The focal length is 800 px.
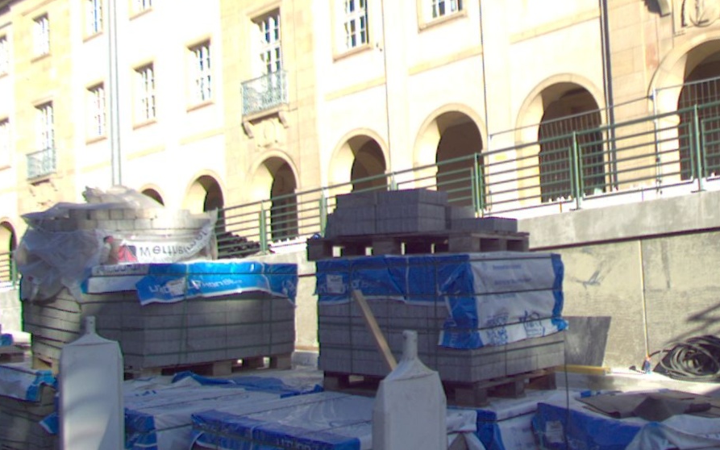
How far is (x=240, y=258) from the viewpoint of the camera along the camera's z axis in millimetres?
5800

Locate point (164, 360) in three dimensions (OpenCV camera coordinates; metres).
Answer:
(-1.23, 0.85, 5.30)

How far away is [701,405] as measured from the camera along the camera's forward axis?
30.7 ft

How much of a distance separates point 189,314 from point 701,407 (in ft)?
22.2

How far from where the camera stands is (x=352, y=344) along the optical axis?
4.64 metres

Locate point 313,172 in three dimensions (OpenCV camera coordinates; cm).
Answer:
(-131, -146, 2398)

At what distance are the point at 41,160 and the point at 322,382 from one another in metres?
28.8

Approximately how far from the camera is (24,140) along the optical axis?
120 ft

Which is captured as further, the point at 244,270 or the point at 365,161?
the point at 365,161

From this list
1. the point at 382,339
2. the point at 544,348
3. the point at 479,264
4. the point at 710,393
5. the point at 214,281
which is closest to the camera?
the point at 382,339

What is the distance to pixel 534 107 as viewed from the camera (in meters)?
19.1

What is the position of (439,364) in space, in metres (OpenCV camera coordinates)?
(1.33, 2.24, 13.09)

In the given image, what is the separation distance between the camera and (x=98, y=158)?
3279cm

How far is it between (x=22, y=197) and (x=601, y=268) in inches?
1196

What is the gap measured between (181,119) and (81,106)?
6.88 metres

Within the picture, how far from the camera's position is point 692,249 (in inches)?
421

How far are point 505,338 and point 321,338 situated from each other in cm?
118

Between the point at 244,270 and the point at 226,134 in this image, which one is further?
the point at 226,134

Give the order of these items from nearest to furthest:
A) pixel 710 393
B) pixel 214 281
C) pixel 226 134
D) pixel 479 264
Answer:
pixel 479 264, pixel 214 281, pixel 710 393, pixel 226 134

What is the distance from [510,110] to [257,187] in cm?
1011

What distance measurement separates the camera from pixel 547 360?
445 centimetres

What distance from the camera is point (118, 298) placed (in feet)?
17.9

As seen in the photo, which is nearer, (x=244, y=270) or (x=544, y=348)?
(x=544, y=348)
